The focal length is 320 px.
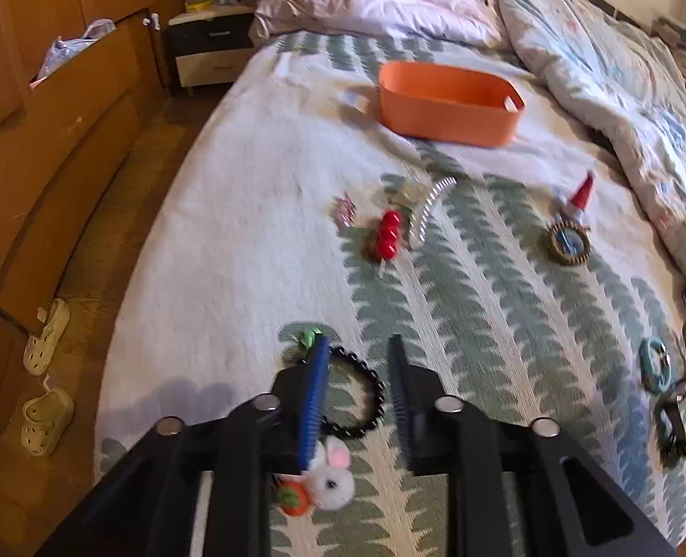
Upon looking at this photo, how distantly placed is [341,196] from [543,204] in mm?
241

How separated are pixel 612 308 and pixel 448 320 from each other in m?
0.184

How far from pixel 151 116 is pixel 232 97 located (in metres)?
1.044

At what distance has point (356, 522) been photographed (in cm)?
16.5

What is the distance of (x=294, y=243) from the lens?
279 millimetres

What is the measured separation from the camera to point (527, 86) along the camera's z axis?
56.9cm

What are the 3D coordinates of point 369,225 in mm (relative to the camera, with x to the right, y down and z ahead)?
(25, -50, 301)

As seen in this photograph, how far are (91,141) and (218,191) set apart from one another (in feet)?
2.427

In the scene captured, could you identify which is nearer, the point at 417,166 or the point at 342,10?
the point at 417,166

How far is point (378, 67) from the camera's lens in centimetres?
52.4

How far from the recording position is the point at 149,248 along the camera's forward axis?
11.50 inches

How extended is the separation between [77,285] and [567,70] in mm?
1431

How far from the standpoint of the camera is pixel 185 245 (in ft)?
0.927

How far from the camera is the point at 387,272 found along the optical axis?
0.905 ft

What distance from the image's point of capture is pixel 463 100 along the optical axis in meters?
0.441

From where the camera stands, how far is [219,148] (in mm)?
366

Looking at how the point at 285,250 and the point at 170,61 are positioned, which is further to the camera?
the point at 170,61

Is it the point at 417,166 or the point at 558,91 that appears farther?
the point at 558,91

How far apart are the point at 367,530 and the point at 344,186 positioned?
0.307 m

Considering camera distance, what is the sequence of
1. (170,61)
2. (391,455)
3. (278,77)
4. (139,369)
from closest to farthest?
(391,455), (139,369), (278,77), (170,61)

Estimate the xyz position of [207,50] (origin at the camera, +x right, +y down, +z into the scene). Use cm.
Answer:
(-60.7, -99.1, 105.8)

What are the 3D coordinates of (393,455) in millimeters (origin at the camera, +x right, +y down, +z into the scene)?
(33, 121, 194)

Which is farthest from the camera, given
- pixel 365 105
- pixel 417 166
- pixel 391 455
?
pixel 365 105
